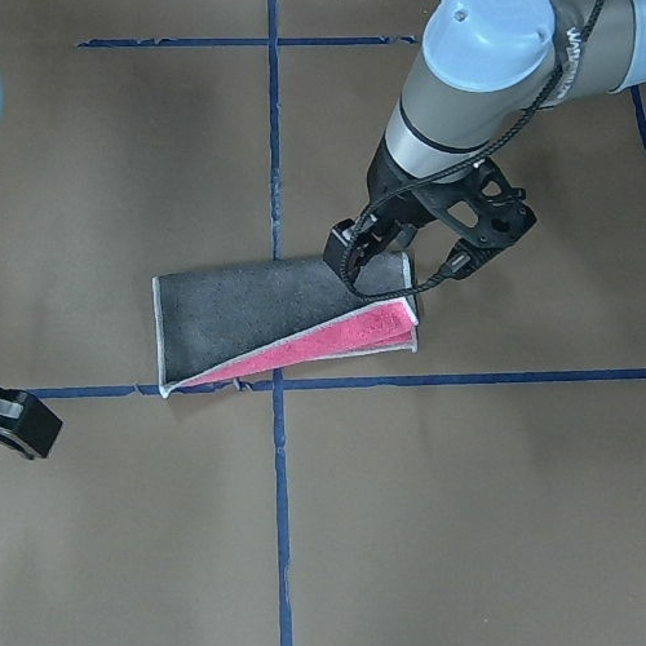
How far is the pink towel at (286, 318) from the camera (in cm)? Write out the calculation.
Edges: (155, 337), (417, 298)
Physical size ~ 25.2 cm
Apparent size = sqrt((417 - 155)**2 + (337 - 298)**2) = 265 px
Focal length ~ 890 px
Distance from the camera = focal length * physical size / apparent size = 890 * 25.2 / 265 = 84.6 cm
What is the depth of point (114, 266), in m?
0.878
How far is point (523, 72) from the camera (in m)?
0.588
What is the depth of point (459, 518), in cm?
79.0
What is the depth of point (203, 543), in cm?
77.4
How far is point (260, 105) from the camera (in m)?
0.960
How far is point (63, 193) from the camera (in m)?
0.911
